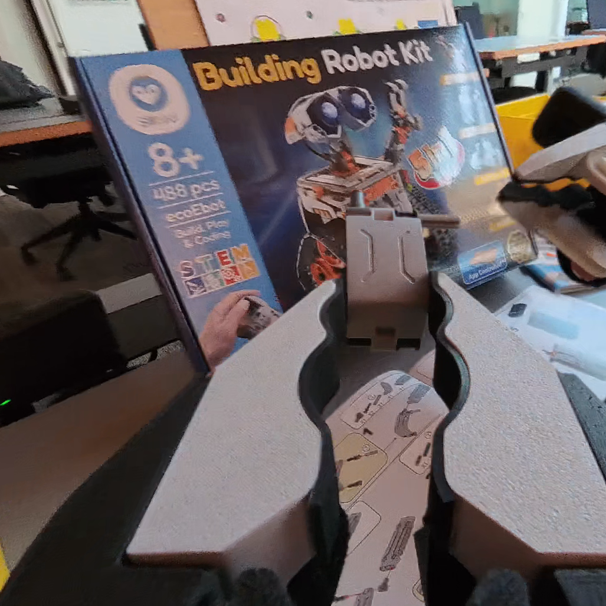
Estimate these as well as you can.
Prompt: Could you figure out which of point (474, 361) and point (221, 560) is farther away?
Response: Comparing point (221, 560) and point (474, 361), the more distant object is point (474, 361).

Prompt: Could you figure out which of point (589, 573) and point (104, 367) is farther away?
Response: Comparing point (104, 367) and point (589, 573), the more distant object is point (104, 367).

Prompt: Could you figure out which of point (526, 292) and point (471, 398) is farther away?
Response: Comparing point (471, 398) and point (526, 292), the more distant object is point (526, 292).

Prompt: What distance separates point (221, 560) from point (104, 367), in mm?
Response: Point (221, 560) and point (104, 367) sit about 401 mm from each other.

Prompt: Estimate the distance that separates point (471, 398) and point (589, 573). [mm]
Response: Measured point to point, point (471, 398) and point (589, 573) are 35 mm apart.

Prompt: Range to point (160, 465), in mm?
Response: The camera is separated from point (160, 465) by 81 mm.

